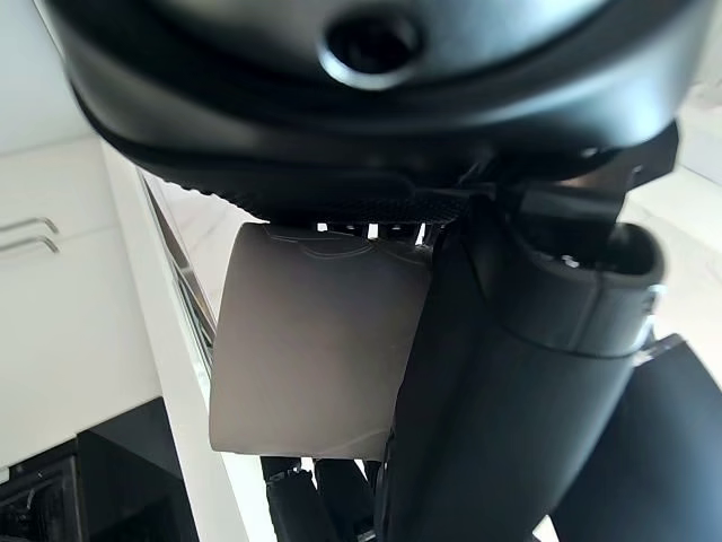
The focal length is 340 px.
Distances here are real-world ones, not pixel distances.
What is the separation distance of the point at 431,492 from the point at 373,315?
41mm

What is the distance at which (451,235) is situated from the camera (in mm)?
70

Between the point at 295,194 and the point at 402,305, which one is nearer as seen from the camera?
the point at 295,194

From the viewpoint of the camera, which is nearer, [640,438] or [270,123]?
[270,123]

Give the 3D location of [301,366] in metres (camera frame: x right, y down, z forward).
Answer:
(-0.019, 0.021, 0.088)

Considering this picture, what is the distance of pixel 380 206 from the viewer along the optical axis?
3.10 inches

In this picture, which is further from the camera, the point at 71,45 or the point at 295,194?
the point at 295,194

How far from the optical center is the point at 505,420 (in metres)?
0.065

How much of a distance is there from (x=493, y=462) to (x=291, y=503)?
0.093m

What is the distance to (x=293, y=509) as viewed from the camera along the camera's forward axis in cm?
12.5

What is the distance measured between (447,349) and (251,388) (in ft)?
0.174

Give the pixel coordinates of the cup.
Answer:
(317,350)

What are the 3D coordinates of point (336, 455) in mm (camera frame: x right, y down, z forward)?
(-10, 44, 88)

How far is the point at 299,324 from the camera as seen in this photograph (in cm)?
8.8

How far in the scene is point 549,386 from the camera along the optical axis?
0.061m

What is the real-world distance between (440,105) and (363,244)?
0.168 feet

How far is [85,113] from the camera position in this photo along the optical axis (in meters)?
0.054

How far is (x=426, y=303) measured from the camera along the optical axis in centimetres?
7.6
